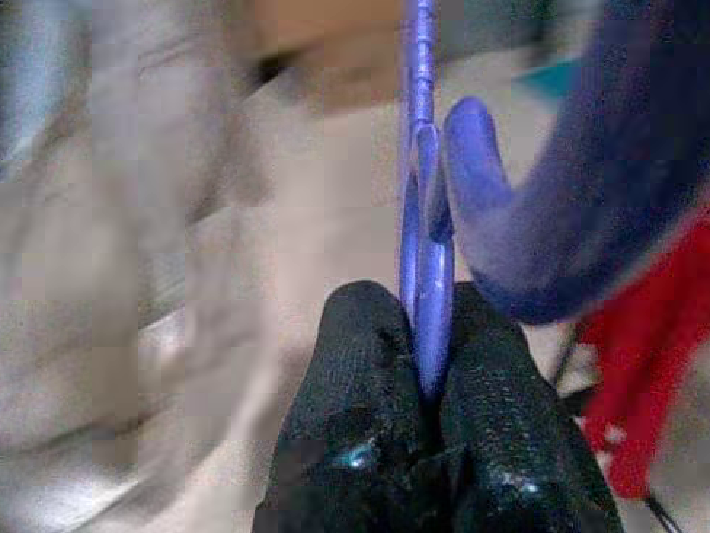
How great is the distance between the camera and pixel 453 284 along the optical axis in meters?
0.079

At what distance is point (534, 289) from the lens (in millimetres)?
60

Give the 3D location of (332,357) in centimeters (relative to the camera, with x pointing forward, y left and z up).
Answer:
(7.1, 0.3, -1.1)

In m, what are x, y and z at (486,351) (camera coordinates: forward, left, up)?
(0.070, -0.016, -0.010)

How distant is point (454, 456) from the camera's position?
6.1cm

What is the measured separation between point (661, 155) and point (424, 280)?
0.116ft

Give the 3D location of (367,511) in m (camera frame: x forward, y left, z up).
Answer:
(0.055, -0.001, -0.023)

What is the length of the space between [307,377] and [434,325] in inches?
0.68

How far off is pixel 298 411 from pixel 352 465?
0.010 metres

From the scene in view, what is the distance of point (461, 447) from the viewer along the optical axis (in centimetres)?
6.1

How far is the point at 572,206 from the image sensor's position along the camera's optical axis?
58 mm

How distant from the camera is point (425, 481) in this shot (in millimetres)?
60

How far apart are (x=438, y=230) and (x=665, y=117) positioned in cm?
3.4

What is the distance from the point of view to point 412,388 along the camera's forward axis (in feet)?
0.224

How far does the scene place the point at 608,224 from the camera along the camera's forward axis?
0.181ft

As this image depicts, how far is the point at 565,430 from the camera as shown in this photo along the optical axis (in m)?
0.062
